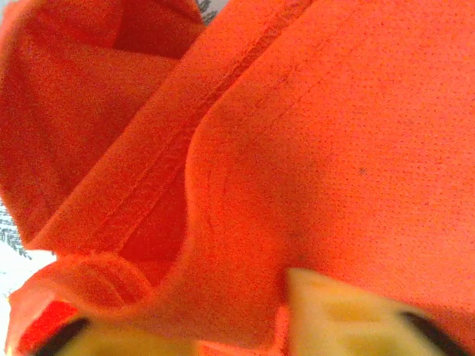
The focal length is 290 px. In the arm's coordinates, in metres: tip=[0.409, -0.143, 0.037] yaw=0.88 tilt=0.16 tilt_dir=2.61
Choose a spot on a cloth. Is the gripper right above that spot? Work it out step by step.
Cloth: at (312, 126)
Spot straight below the gripper: (245, 284)
Offset right in the image ≈ 0.020 m
Offset up in the image ≈ 0.050 m
Image right, in the arm's axes = (cos(yaw), sin(yaw)) = (cos(0.88), sin(0.88)) = (0.637, 0.771)
Image up, in the arm's axes = (-sin(yaw), cos(yaw)) = (-0.771, 0.637)
Move = offset right × image right + offset up × image up = 0.020 × (0.637, 0.771) + 0.050 × (-0.771, 0.637) = (-0.026, 0.047) m
Target = tip + move = (0.409, -0.143) + (-0.026, 0.047) = (0.383, -0.096) m
Distance to move = √((-0.026)² + 0.047²) = 0.054 m
Lined up (within 0.02 m)? 0.054 ≥ 0.02, so no
